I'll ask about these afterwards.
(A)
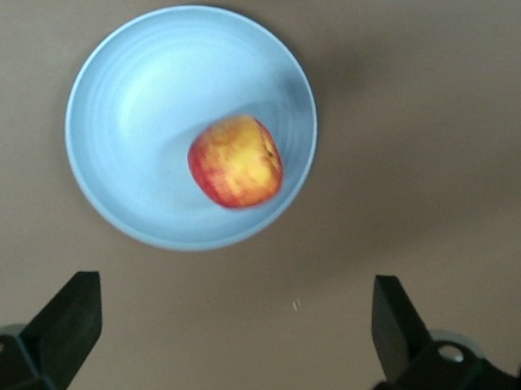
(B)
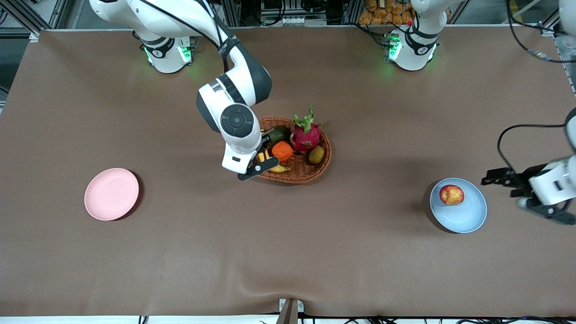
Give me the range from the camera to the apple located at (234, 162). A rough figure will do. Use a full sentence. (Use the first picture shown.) The apple located at (234, 162) lies at roughly 34 cm from the camera.
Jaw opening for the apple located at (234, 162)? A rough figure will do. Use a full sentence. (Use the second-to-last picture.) The apple located at (234, 162) is approximately 6 cm in width.
